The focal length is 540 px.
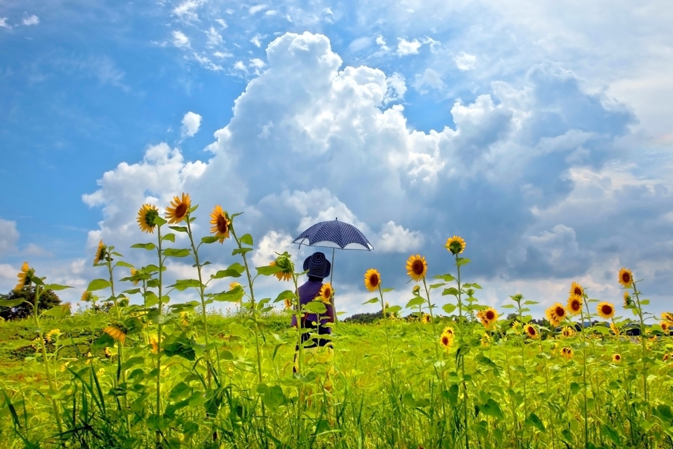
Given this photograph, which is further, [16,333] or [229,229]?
[16,333]

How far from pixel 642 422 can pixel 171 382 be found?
3.28 m

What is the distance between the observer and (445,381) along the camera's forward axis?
342cm

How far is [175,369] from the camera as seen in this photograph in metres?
5.46

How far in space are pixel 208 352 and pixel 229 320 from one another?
10.8m

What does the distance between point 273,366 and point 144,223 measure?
3.90ft

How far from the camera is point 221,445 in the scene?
122 inches

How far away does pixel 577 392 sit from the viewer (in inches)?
145

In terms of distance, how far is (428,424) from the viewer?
363cm

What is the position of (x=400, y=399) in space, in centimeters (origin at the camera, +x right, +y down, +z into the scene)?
(46, 125, 387)

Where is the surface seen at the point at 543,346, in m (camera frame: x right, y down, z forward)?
(1.82, 1.07, 4.75)

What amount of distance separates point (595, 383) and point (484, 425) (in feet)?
12.4

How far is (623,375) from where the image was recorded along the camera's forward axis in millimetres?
4902

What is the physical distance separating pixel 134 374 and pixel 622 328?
455 cm

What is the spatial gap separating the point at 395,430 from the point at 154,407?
1.64 meters

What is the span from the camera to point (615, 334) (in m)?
6.25

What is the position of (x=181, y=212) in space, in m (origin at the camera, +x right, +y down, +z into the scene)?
(-0.84, -0.06, 2.92)

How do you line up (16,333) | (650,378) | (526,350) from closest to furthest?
(650,378) < (526,350) < (16,333)

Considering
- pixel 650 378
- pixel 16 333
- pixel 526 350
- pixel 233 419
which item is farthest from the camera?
pixel 16 333

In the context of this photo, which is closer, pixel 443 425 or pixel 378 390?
pixel 443 425

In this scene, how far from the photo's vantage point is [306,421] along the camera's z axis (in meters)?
3.18

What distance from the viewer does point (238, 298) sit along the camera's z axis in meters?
2.82

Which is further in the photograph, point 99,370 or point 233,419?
point 99,370
